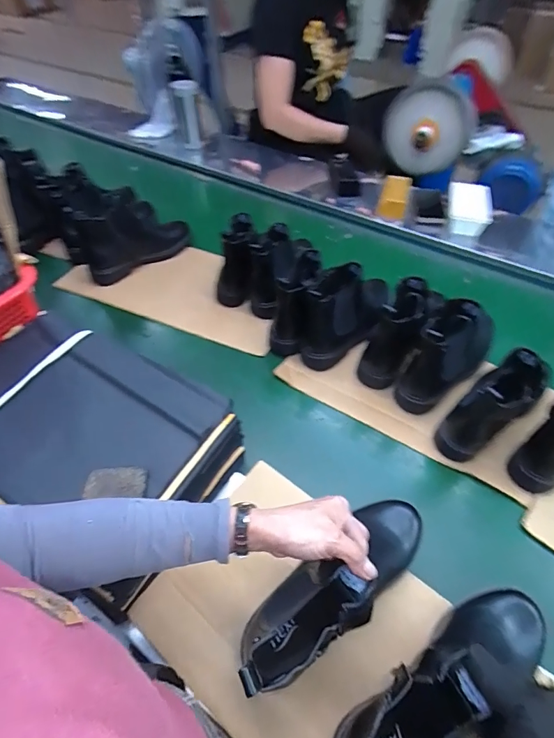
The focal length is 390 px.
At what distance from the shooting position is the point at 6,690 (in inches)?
6.46

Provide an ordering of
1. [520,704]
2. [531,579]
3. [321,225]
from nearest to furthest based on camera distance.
[520,704] < [531,579] < [321,225]

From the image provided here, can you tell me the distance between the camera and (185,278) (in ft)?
3.044

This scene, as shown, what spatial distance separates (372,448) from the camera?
2.169 ft

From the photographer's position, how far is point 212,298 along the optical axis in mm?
882

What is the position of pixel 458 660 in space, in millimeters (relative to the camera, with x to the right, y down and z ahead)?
(145, 232, 314)

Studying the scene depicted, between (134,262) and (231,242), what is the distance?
312 mm

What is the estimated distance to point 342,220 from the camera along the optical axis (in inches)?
41.89

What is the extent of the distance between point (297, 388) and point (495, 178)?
3.925 feet

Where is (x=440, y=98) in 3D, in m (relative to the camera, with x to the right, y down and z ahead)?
(0.483, -0.797, 1.164)

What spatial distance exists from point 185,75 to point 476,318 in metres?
1.281

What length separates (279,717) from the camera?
41.3 centimetres

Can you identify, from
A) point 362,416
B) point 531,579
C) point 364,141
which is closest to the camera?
point 531,579

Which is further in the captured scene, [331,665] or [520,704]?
[331,665]

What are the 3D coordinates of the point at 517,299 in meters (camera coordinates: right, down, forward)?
(0.501, -0.145, 0.823)

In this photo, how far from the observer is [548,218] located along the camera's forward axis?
105.2 cm

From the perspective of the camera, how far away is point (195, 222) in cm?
151.2

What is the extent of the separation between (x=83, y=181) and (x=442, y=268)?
2.880ft

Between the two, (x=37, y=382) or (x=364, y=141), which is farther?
(x=364, y=141)

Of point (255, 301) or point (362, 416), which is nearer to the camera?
point (362, 416)

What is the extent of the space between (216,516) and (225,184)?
116.3cm

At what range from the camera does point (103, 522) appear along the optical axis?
1.082ft

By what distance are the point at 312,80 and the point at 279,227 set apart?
0.854m
